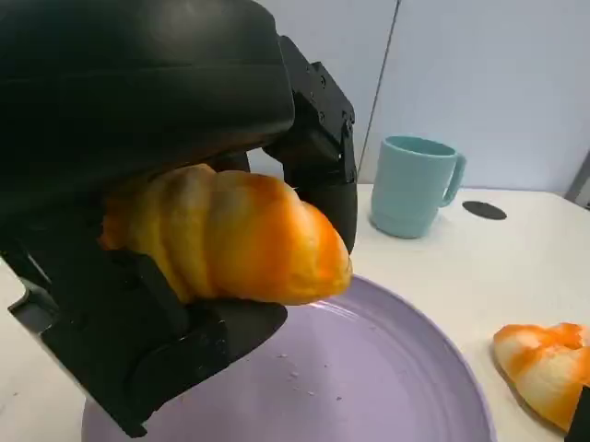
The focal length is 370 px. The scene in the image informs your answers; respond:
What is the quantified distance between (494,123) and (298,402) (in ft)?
1.544

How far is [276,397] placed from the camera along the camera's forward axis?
205mm

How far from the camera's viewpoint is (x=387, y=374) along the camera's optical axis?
8.96 inches

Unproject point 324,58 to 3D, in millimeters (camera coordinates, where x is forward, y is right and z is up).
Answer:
(413, 27, 188)

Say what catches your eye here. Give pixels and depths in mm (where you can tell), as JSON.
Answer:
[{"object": "roll", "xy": [226, 235]}, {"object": "plate", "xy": [369, 378], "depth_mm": 224}]

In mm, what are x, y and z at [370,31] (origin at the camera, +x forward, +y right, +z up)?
(403, 78, 214)

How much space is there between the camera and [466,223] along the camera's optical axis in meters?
0.456

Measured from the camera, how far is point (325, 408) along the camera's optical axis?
20.4 centimetres

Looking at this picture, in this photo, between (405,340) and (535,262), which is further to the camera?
(535,262)

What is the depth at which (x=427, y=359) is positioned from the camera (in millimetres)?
231

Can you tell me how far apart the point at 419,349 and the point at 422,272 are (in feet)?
0.398

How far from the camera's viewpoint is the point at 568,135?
1.757ft

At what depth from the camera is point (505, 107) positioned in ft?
1.603

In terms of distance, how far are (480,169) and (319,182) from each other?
1.600 feet

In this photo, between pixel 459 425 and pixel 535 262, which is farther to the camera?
pixel 535 262

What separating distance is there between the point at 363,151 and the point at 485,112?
0.174 metres

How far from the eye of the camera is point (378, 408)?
0.677ft

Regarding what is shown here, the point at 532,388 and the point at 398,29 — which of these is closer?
the point at 532,388
